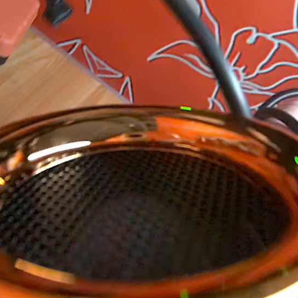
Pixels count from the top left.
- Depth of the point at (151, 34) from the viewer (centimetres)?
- 75.3 cm
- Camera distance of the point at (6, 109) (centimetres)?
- 54.9 cm
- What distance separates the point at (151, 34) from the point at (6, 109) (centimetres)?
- 34.7 cm
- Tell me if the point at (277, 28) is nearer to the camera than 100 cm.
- yes
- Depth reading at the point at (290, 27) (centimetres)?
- 68.0 cm
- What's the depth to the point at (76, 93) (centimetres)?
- 67.1 cm
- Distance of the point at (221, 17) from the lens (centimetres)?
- 70.0 cm
